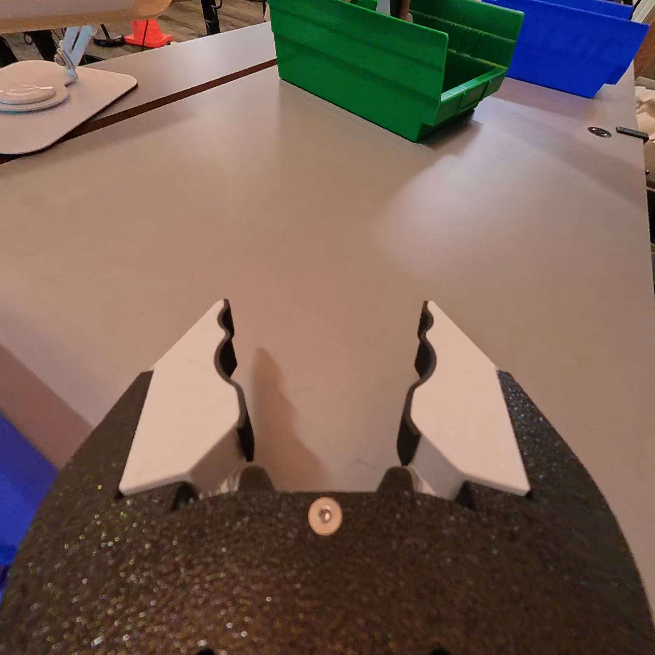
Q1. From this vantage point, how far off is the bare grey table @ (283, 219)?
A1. approx. 25.9 centimetres

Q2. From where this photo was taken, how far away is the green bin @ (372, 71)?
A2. approx. 34.0 centimetres

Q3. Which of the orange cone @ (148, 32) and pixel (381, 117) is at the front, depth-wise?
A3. pixel (381, 117)

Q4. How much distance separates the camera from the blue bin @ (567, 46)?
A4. approx. 50.1 centimetres

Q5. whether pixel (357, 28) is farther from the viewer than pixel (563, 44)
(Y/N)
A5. N

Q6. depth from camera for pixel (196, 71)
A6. approx. 42.7 centimetres

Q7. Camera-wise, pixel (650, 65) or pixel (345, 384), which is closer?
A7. pixel (345, 384)

